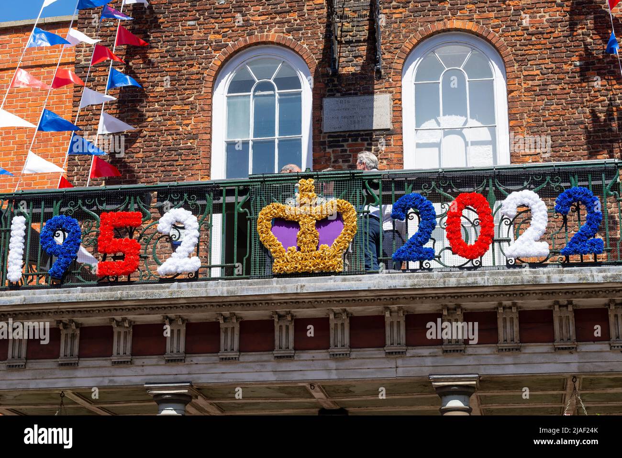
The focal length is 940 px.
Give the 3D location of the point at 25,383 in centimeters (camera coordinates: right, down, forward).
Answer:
(-337, 182, 1107)

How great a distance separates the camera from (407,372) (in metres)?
10.4

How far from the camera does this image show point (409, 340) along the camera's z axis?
1052 centimetres

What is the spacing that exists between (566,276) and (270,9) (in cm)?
666

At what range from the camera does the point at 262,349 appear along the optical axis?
35.2 feet

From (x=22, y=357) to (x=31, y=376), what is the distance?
0.83 ft

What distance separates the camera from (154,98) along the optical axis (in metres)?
14.1

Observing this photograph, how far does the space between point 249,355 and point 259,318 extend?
1.42 ft

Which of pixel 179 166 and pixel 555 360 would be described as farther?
pixel 179 166

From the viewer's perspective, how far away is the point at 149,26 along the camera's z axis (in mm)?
14445

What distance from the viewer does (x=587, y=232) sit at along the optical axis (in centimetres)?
1009

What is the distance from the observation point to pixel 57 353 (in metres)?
11.1

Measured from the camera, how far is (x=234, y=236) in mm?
11508

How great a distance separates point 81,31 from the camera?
14617 mm

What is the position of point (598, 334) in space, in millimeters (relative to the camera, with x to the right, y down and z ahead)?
(3129, 1150, 10211)

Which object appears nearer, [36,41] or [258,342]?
[258,342]

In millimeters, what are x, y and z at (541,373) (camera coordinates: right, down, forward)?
(2510, 1571, 10211)

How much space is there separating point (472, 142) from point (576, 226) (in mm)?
1923

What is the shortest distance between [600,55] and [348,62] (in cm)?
357

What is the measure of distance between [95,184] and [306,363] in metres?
5.08

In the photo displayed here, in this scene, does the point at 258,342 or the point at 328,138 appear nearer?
the point at 258,342
